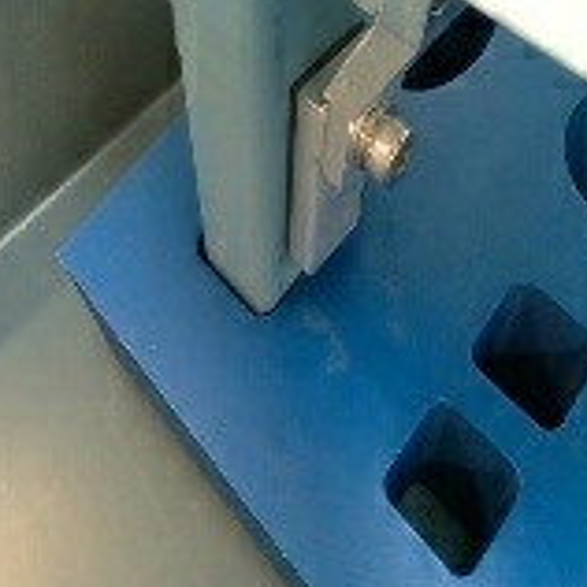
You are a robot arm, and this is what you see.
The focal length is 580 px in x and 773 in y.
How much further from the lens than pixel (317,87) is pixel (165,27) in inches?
5 inches
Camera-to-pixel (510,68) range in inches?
7 inches
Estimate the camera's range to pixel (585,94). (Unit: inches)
7 inches
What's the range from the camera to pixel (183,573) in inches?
7 inches
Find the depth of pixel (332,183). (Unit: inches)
5 inches
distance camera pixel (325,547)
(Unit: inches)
5 inches
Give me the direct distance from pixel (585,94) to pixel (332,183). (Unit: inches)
4 inches
